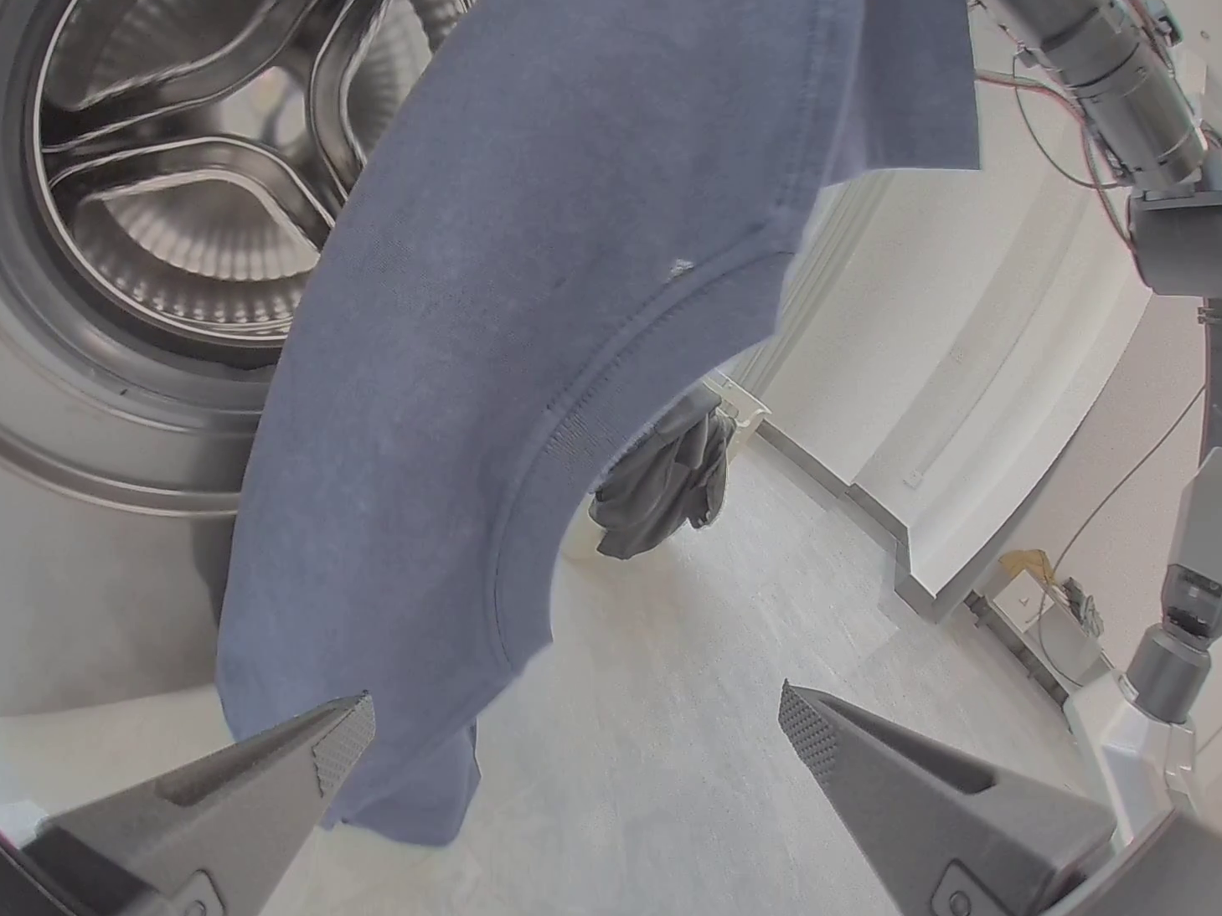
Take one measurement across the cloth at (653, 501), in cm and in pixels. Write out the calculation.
Physical span ≈ 29.3 cm
Opposite edges: (602, 553), (732, 422)
Apparent span = √((732 - 602)² + (553 - 422)²) = 185 px
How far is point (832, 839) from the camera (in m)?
0.457
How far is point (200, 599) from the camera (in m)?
0.252
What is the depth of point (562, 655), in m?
0.568
